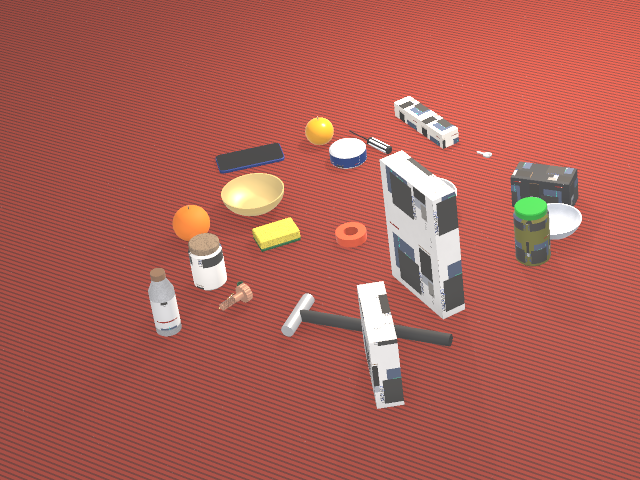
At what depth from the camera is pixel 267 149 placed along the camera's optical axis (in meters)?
4.02

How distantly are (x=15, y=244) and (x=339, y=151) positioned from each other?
75.8cm

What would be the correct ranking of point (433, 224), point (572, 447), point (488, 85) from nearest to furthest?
1. point (572, 447)
2. point (433, 224)
3. point (488, 85)

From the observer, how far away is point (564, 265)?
3.54 m

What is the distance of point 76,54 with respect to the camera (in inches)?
178.17

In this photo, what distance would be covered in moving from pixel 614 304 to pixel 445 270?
34.7cm

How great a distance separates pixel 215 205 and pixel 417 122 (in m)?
0.52

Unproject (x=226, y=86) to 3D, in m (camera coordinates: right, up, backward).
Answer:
(-0.233, 0.383, -4.297)

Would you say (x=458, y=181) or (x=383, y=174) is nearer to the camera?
(x=383, y=174)

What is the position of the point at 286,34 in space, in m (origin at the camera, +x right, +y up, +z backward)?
(-0.087, 0.535, -4.484)

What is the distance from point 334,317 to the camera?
344.1 cm

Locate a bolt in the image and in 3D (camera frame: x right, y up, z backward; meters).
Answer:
[239, 295], at (-0.165, -0.114, -3.537)

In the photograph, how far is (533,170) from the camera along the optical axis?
3.69m

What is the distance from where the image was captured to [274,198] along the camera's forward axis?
3844 mm

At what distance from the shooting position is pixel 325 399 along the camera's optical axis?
327.7 cm

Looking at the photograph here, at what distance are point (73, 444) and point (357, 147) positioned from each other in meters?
1.06

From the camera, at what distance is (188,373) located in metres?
3.39

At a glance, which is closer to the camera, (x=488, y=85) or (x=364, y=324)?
(x=364, y=324)

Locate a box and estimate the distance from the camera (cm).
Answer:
(423,233), 336.1 cm
